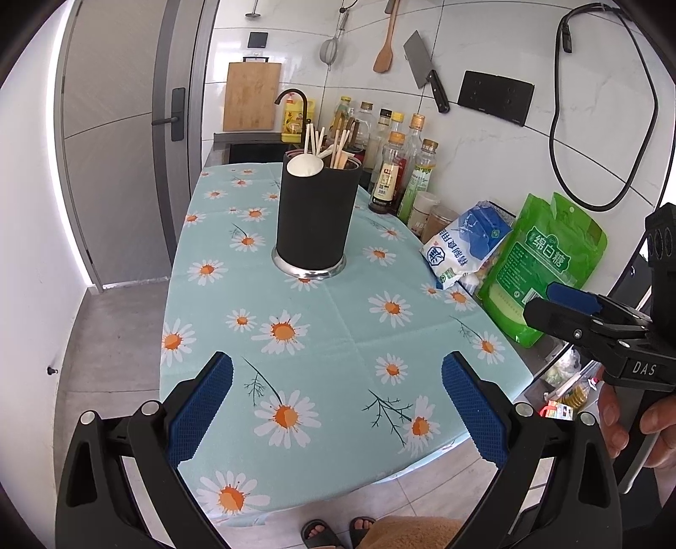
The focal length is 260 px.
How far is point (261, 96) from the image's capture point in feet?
3.193

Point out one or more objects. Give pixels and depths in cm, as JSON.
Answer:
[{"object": "white spoon", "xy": [305, 165], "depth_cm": 27.5}, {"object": "daisy tablecloth", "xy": [338, 321], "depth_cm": 32.8}]

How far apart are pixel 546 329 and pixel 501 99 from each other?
1.491 feet

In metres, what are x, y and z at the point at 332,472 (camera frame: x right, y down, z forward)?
(-0.006, 0.167, 0.185)

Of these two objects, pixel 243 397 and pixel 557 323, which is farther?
pixel 243 397

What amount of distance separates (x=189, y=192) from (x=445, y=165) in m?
1.265

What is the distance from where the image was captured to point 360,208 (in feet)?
2.015

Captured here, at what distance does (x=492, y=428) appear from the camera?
0.211 ft

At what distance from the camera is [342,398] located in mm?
247

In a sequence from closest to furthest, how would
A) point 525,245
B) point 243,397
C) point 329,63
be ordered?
point 243,397 < point 525,245 < point 329,63

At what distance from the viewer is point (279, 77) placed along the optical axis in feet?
3.061

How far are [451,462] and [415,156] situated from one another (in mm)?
1256

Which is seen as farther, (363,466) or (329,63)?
(329,63)

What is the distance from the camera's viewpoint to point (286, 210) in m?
0.337

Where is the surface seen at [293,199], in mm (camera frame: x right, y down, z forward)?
(-59, -106, 320)

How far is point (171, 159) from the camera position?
3.358 feet

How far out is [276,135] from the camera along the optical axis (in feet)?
3.725

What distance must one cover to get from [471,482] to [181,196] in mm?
2080
